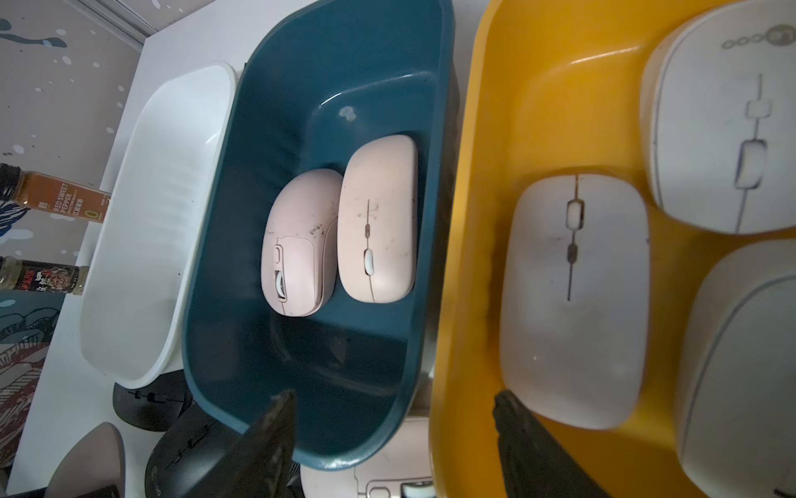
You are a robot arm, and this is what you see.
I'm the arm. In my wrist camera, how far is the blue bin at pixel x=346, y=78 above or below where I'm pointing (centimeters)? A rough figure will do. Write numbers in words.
up ten centimetres

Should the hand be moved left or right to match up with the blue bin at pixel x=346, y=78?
left

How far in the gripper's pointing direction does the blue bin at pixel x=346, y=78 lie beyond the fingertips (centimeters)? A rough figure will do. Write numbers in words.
twenty centimetres

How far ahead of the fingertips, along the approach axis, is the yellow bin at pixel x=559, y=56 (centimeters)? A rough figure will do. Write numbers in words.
thirteen centimetres

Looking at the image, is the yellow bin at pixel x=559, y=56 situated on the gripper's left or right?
right

